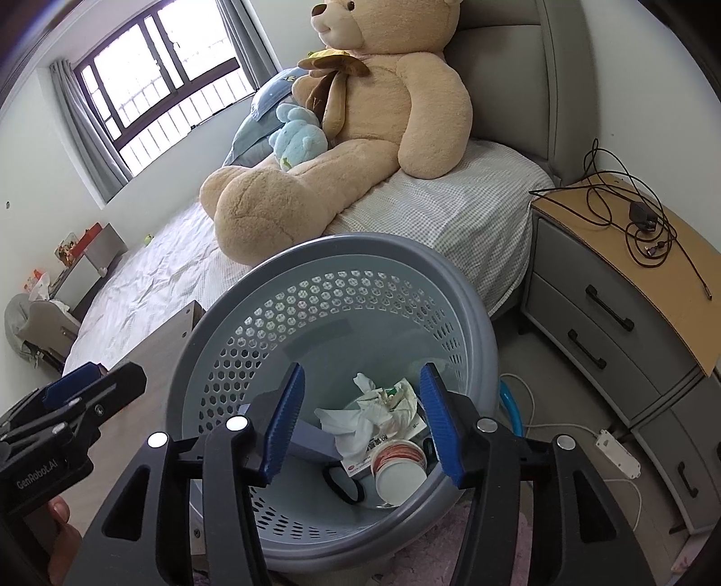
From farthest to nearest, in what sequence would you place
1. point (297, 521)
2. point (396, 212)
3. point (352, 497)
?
point (396, 212) → point (352, 497) → point (297, 521)

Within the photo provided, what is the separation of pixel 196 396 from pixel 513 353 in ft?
2.54

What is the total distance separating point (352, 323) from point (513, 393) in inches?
22.43

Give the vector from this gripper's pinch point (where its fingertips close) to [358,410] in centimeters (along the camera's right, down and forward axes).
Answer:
(-0.6, 10.1, 22.6)

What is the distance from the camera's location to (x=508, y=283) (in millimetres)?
551

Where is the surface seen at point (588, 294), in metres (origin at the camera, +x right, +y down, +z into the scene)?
(0.444, -0.027, 0.410)

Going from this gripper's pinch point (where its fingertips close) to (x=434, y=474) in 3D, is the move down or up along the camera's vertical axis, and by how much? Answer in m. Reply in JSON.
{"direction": "down", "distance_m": 0.035}

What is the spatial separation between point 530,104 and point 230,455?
75.9 cm

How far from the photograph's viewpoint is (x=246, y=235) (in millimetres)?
377

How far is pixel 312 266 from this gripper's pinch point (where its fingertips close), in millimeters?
168

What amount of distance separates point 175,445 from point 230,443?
0.82 inches

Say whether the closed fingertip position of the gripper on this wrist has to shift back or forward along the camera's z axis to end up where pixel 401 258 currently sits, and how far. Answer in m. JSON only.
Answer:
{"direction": "forward", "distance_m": 0.085}

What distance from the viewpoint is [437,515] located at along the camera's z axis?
92mm

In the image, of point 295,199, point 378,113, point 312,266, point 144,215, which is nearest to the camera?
point 312,266

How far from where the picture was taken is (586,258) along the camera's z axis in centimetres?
38.5

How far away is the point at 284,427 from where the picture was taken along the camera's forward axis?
85 millimetres

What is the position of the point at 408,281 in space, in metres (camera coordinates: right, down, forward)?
(0.038, -0.022, 0.226)

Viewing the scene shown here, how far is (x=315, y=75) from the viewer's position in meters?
0.60

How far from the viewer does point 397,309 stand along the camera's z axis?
27.2cm

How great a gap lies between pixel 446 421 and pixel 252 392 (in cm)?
26.2

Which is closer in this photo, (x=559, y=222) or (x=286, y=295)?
(x=286, y=295)

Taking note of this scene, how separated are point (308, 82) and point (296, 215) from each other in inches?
25.15

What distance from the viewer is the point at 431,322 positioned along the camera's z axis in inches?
9.20

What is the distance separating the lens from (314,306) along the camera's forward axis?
0.988ft

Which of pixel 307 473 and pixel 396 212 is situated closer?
pixel 307 473

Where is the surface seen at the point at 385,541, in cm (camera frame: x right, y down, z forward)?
(1.0, 10.0, 8.7)
